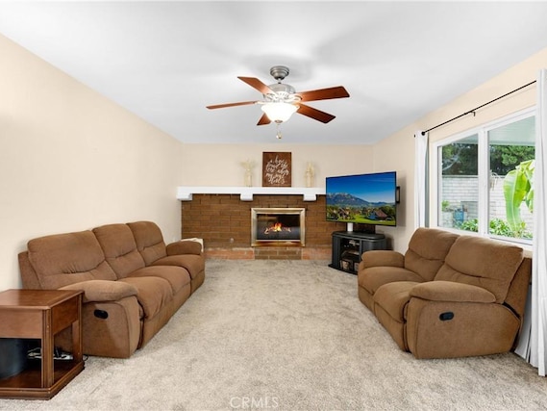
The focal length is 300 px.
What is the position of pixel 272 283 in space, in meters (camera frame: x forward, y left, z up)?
(4.48, 0.01, -1.15)

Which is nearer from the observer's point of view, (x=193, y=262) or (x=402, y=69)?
(x=402, y=69)

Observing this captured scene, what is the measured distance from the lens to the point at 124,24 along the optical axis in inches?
79.4

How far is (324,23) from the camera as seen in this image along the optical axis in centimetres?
198

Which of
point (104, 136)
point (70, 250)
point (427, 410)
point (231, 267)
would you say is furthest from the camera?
point (231, 267)

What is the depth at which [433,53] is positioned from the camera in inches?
93.6

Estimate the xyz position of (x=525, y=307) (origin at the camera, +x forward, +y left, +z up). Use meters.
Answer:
(2.43, -2.03, -0.82)

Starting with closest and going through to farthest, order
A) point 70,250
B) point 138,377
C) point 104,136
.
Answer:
point 138,377 → point 70,250 → point 104,136

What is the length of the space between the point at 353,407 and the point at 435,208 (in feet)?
9.75

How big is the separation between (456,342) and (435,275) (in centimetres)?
84

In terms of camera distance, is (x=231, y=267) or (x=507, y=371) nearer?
(x=507, y=371)

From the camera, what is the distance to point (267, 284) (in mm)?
4430

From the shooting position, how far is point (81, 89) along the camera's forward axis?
3045mm

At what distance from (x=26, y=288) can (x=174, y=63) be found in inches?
84.0

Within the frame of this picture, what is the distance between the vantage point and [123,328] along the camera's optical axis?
2292 millimetres

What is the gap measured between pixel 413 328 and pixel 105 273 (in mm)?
2763

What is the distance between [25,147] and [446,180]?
444 centimetres

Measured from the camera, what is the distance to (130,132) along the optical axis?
13.3 ft

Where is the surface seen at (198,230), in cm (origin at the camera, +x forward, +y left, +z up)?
(620, 153, -51)

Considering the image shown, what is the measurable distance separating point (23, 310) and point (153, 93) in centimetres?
238

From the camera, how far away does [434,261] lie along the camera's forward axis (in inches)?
126

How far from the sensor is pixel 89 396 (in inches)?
74.9

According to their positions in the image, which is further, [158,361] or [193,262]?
[193,262]
